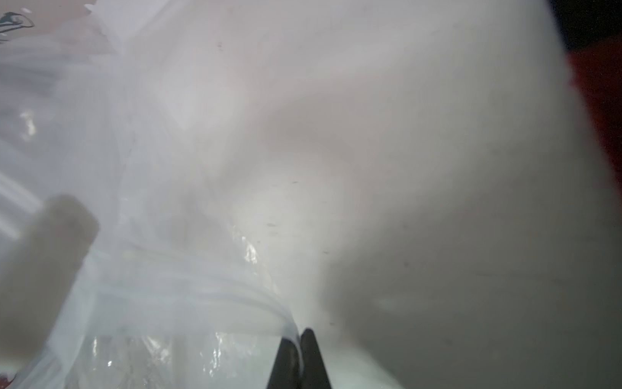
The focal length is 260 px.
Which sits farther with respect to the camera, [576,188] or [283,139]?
[283,139]

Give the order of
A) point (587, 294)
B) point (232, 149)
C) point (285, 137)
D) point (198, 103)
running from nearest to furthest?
point (587, 294), point (285, 137), point (232, 149), point (198, 103)

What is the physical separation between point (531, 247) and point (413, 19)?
71 mm

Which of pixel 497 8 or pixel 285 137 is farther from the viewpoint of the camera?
pixel 285 137

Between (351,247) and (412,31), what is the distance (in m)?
0.07

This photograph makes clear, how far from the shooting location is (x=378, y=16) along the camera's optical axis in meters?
0.09

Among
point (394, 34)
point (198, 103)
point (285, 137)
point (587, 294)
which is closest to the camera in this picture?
point (587, 294)

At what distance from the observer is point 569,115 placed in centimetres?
6.6

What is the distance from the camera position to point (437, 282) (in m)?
0.08

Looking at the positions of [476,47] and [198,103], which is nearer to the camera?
[476,47]

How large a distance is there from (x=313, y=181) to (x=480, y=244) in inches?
2.35

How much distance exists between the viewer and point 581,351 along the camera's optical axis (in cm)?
6.5

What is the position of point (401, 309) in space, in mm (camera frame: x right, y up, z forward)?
(30, -37, 90)

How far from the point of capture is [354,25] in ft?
0.32

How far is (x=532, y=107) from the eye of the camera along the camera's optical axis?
0.228 feet

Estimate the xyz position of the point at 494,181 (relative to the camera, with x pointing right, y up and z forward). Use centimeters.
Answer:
(5.0, 0.3, 7.4)

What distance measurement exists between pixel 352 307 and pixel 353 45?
9.3cm

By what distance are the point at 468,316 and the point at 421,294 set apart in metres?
0.01

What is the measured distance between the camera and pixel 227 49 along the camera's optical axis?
14.3cm

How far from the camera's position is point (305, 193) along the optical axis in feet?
0.36

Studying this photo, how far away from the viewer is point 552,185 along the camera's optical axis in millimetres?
68

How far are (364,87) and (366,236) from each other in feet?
0.17

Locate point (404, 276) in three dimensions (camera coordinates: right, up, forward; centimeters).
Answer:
(3.1, -2.6, 8.9)
